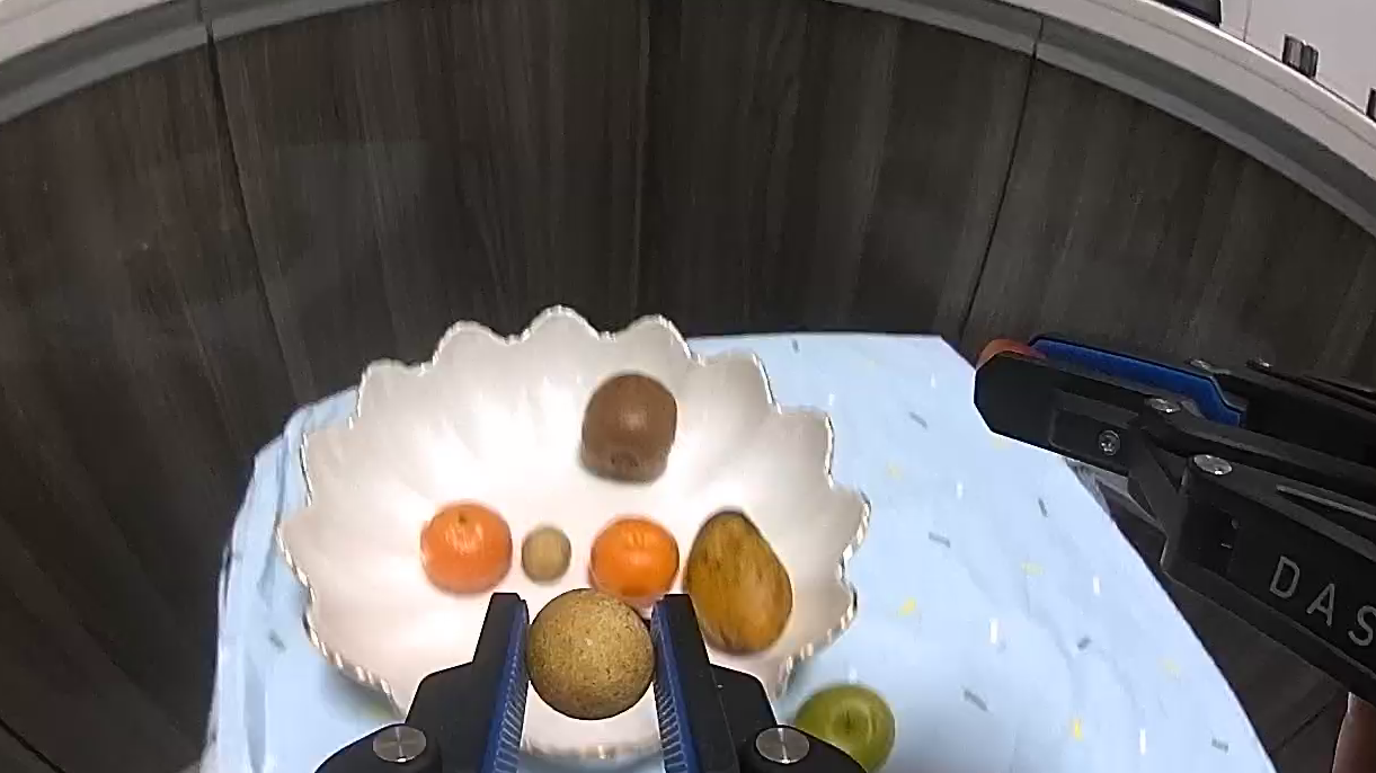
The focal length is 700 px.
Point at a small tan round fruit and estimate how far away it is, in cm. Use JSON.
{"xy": [587, 641], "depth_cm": 10.8}
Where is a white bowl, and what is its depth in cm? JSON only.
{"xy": [481, 423], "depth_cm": 42.0}
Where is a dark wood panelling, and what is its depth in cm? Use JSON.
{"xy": [832, 149], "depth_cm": 56.0}
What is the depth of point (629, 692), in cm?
10.9
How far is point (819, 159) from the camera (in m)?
0.576
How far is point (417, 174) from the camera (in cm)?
52.2
